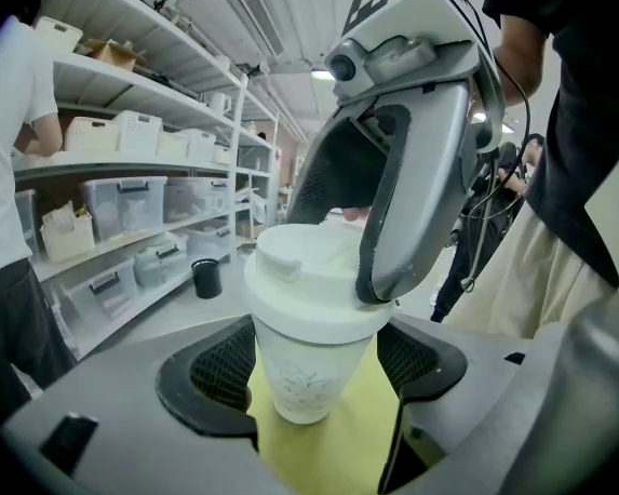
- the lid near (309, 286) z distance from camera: 5 centimetres
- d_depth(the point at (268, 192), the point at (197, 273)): 134 centimetres
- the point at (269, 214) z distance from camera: 267 centimetres
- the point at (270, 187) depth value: 244 centimetres
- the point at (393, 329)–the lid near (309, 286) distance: 5 centimetres
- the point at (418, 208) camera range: 5 centimetres
